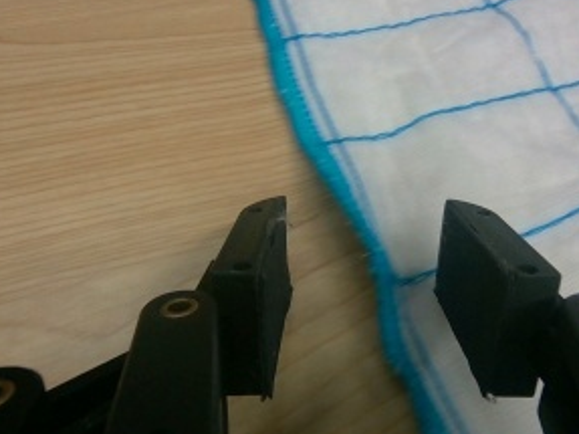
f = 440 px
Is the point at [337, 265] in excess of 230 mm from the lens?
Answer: No
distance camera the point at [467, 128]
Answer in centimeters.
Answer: About 13.9 cm
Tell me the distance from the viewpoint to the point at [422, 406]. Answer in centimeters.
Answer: About 9.5 cm
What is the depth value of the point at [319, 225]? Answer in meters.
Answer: About 0.119 m
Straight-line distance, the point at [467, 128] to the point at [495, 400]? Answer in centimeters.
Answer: About 8.4 cm
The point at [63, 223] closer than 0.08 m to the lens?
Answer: No
